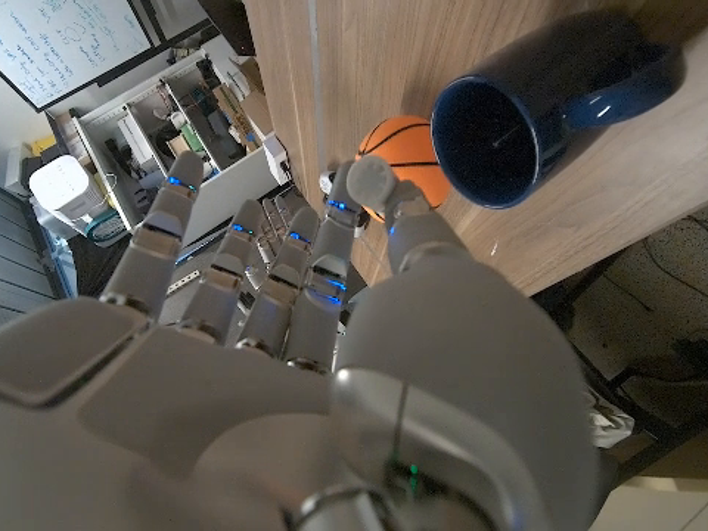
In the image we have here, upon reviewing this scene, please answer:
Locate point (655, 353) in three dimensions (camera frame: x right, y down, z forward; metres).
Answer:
(1.154, 0.319, 1.439)

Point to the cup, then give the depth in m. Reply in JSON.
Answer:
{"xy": [553, 102], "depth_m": 0.189}

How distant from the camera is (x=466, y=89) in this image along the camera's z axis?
0.761ft

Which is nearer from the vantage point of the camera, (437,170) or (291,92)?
(437,170)

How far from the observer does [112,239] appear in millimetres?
2027

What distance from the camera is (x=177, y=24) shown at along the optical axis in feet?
6.420

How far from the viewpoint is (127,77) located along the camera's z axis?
6.513ft

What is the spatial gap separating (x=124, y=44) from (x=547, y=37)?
2337 millimetres

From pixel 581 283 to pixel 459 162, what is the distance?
151.0cm

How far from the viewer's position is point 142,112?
6.864 ft

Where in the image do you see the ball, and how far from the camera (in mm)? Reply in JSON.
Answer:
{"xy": [398, 148], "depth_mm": 354}

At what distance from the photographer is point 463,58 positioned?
1.069ft

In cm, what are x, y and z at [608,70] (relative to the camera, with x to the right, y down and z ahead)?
(13.7, -9.9, 20.3)

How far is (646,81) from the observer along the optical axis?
0.541 feet

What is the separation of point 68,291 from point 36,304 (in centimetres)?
26.9

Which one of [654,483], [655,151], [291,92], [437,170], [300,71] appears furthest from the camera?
[654,483]

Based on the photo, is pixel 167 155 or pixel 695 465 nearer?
pixel 695 465

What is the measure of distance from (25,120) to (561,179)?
281.1 centimetres

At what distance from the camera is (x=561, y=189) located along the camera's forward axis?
0.321 meters
